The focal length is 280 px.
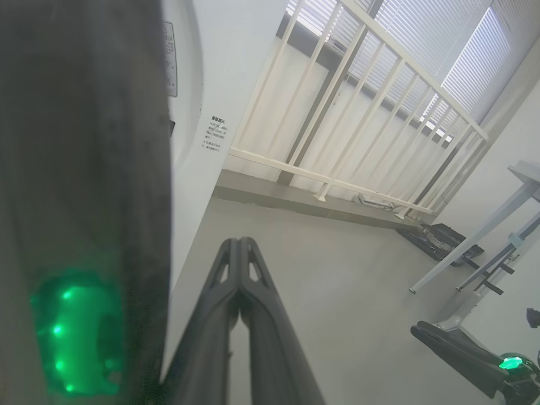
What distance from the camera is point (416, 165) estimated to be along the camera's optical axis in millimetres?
1945

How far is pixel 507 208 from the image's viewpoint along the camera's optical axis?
1154 millimetres

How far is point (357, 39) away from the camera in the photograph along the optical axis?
1.234m

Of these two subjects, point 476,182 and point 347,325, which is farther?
point 476,182

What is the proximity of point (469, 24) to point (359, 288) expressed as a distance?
5.145 ft

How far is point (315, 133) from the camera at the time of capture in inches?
56.64

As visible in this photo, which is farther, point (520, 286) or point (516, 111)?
point (516, 111)

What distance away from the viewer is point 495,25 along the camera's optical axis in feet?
5.355

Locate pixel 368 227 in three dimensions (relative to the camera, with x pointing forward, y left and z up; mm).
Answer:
(1896, -647, -166)

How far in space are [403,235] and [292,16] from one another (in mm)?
1590

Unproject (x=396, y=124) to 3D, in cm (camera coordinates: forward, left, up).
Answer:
(164.6, -72.4, 45.0)

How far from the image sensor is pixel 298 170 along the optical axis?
60.17 inches

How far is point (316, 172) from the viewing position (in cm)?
160.9

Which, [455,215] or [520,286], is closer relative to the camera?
[520,286]

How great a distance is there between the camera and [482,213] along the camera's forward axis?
214.0 centimetres

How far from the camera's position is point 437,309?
1.278 metres

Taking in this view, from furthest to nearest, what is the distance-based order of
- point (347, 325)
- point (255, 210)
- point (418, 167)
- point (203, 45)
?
point (418, 167) → point (255, 210) → point (347, 325) → point (203, 45)

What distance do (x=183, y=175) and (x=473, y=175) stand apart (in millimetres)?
2496

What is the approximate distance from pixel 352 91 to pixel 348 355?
114.9 cm

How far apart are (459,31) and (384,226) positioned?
1197mm

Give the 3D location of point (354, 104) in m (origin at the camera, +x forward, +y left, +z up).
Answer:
(1.441, -0.430, 0.495)

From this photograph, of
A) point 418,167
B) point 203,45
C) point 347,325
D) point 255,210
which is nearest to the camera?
point 203,45

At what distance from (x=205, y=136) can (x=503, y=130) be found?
2.556 metres
